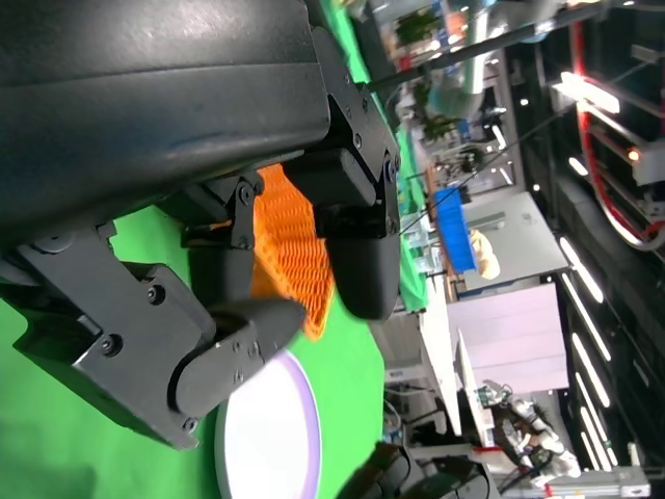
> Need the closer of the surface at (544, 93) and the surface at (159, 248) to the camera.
The surface at (159, 248)
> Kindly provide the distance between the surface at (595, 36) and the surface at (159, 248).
518cm
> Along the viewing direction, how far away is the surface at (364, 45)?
107cm
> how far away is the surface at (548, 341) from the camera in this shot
371cm
